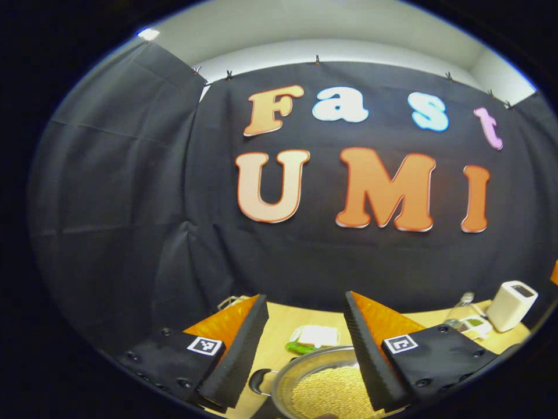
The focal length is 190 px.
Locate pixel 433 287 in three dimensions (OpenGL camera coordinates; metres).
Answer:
(0.576, -0.341, -0.464)

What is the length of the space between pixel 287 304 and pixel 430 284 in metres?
0.627

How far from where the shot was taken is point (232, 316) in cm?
9.8

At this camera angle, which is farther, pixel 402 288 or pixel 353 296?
pixel 402 288

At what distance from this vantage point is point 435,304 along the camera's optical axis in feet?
1.503

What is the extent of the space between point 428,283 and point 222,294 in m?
0.938

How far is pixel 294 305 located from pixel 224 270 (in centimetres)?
38.0

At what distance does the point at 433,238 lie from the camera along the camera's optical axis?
0.458 metres

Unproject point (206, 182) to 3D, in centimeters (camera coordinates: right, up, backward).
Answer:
(-34.5, 14.4, -82.9)

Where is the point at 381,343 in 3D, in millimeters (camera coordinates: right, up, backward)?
(46, -74, -57)

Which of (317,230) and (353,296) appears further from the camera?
(317,230)

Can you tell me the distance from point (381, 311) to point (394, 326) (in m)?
0.018

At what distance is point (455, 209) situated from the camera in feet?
1.342

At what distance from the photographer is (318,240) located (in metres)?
0.633

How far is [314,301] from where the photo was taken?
2.280 ft

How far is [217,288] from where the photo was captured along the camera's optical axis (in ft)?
2.719

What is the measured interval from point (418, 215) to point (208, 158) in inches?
36.58

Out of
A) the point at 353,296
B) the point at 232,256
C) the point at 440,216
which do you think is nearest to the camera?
the point at 353,296

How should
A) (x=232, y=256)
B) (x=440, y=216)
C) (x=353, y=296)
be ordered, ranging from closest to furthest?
(x=353, y=296)
(x=440, y=216)
(x=232, y=256)

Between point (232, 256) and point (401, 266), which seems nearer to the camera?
point (401, 266)

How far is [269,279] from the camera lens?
29.78 inches

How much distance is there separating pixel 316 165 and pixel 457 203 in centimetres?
52.5

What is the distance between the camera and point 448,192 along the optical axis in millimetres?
419
